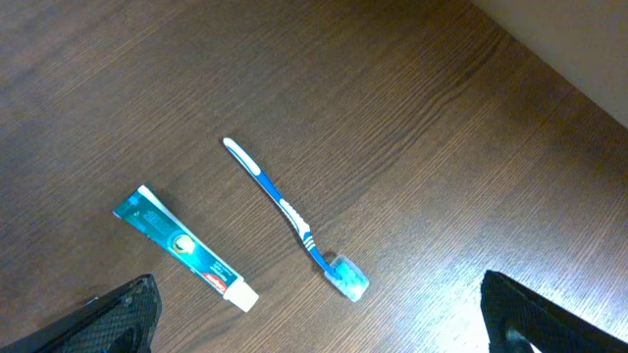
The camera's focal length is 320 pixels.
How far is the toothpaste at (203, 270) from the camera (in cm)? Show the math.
Real span ≈ 14.5 cm
Opposite edges: (128, 199), (247, 311)
Span in the image = √((247 − 128)² + (311 − 199)²) = 163 px
Depth = focal length × real span ÷ span in the image = 320 × 14.5 ÷ 163 = 28.5 cm
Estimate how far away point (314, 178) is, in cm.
30.6
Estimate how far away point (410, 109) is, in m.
0.33
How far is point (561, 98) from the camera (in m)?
0.34
